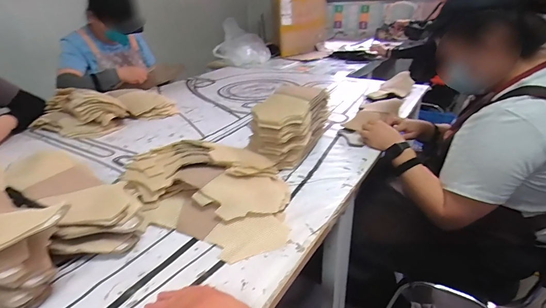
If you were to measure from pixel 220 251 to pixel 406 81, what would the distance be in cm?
129.7

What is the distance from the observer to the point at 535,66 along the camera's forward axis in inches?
28.34

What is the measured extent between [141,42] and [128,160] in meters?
1.163

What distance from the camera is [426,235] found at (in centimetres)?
88.6

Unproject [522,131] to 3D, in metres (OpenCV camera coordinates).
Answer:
(0.511, -0.047, 0.639)

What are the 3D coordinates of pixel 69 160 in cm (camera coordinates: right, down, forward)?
(-48.2, 1.5, 74.0)

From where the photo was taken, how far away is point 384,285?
1039mm

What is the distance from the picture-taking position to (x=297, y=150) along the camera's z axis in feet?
2.571

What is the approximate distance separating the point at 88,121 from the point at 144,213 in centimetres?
61.6

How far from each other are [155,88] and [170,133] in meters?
0.705

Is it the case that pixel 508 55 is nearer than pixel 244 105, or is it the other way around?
pixel 508 55

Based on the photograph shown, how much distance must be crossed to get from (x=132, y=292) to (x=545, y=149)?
0.815 meters

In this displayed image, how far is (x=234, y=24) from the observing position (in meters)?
2.469

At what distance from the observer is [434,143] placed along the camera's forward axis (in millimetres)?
1054

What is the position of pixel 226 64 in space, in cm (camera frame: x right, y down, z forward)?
(-33.7, -65.4, 227.7)

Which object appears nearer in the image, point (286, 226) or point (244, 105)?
point (286, 226)

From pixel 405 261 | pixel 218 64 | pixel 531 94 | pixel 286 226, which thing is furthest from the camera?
pixel 218 64

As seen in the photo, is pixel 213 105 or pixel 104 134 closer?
pixel 104 134

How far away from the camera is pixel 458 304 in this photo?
1069 mm

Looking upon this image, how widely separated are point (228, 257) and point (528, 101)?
2.269ft

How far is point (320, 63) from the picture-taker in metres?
2.216

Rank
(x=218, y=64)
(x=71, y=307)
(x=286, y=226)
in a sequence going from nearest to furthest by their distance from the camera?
1. (x=71, y=307)
2. (x=286, y=226)
3. (x=218, y=64)

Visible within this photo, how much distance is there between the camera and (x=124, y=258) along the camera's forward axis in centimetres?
53.3
